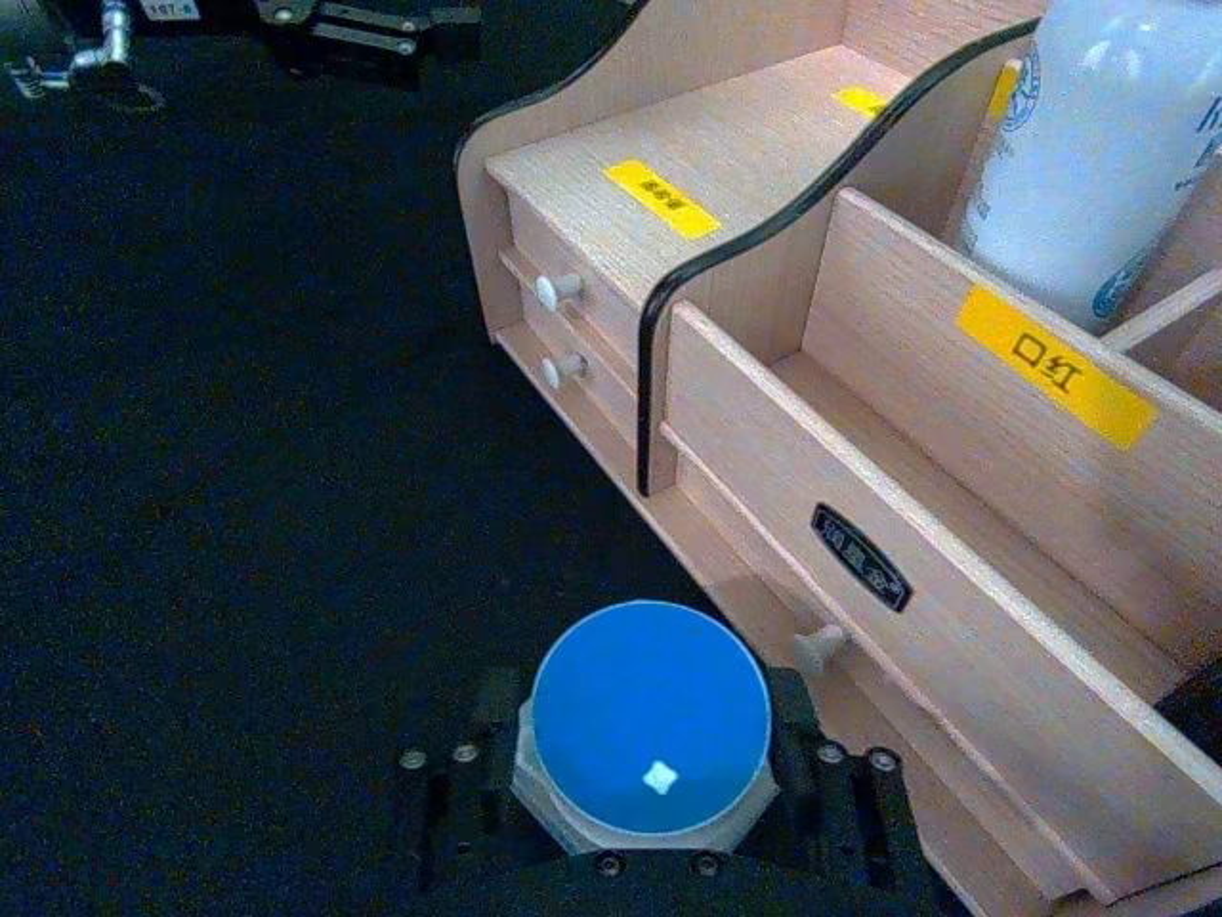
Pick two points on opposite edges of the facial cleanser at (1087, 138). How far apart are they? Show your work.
True size ≈ 4.2 cm
Edge pixels: (1006, 107), (1196, 181)
Apparent size = √((1196 - 1006)² + (181 - 107)²) = 204 px
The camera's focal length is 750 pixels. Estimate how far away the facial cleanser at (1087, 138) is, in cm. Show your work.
Distance = focal length × true size / apparent size = 750 × 4.2 / 204 = 15.4 cm
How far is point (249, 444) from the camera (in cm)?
29.0
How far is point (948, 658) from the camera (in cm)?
16.4
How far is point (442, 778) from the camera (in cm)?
13.2
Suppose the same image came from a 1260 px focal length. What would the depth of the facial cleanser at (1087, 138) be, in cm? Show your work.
Distance = focal length × true size / apparent size = 1260 × 4.2 / 204 = 25.9 cm
